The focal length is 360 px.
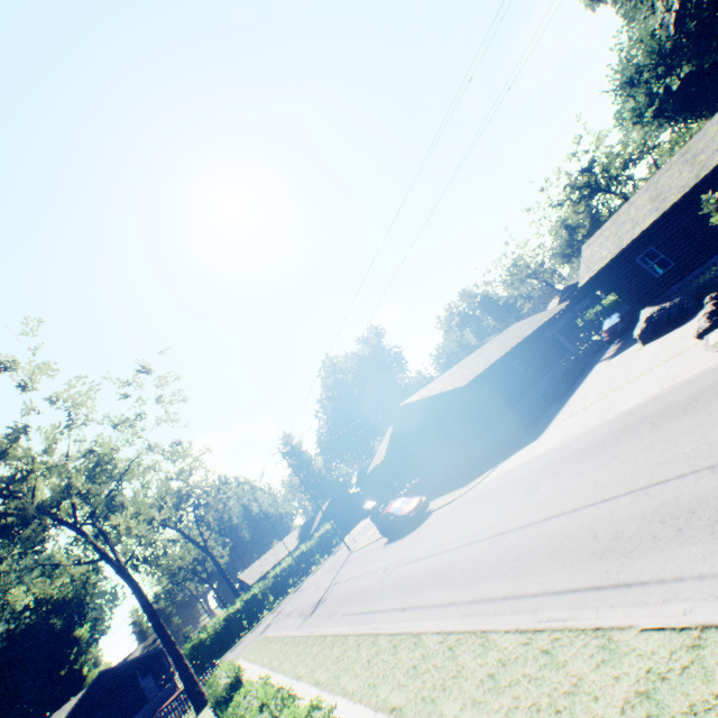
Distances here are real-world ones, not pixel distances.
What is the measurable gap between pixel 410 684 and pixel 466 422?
19.1 m

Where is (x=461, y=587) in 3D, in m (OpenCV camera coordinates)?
(2.80, 6.23, 9.79)

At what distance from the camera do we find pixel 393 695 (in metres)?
7.47

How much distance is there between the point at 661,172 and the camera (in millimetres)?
22250

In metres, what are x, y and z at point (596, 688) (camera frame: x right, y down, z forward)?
(2.89, 4.01, 4.37)

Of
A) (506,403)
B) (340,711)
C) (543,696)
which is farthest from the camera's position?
(506,403)

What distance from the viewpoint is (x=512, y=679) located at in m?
5.47

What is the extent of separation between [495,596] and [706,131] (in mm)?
27068

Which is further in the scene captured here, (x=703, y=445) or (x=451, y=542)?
(x=451, y=542)

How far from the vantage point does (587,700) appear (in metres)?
4.32

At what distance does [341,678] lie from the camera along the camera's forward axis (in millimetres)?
10094

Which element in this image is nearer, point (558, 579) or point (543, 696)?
point (543, 696)

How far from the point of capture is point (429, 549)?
15.2 meters

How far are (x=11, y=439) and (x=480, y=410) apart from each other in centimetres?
2703

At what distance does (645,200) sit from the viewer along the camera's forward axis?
21.7 metres

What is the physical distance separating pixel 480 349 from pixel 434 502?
17.5m

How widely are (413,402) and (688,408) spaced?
19.0m

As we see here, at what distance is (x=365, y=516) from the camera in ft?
181

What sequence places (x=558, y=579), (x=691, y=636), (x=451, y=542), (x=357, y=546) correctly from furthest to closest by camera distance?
(x=357, y=546), (x=451, y=542), (x=558, y=579), (x=691, y=636)

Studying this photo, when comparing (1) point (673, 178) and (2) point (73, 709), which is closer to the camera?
(1) point (673, 178)

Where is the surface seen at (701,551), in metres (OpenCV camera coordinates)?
(4.89, 2.74, 5.12)

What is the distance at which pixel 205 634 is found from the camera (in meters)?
37.2

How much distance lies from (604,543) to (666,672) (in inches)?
128
